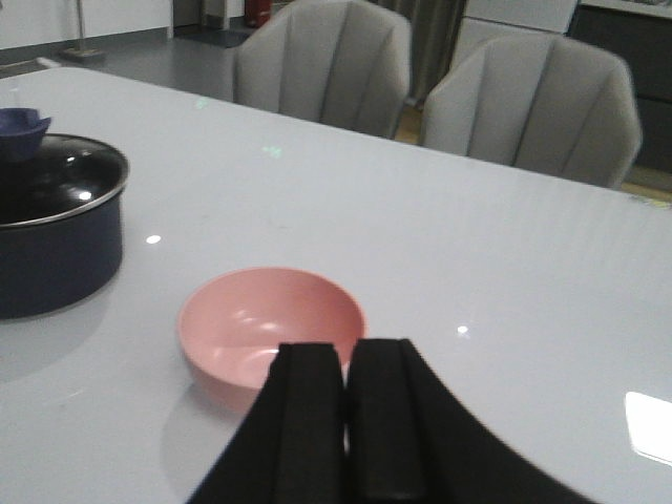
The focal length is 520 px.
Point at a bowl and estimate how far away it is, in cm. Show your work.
Pixel: (22, 126)
Edge pixels: (25, 108), (25, 160)
Span in pixels = 160 - 108 = 52 px
Physical span: about 4.6 cm
Depth = focal length * physical span / span in pixels = 520 * 4.6 / 52 = 46.0 cm
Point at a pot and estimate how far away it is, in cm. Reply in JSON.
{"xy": [76, 268], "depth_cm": 42.1}
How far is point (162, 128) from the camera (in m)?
0.845
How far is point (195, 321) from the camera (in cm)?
37.1
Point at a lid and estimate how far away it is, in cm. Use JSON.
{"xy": [76, 173], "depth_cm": 44.1}
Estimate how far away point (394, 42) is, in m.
1.293
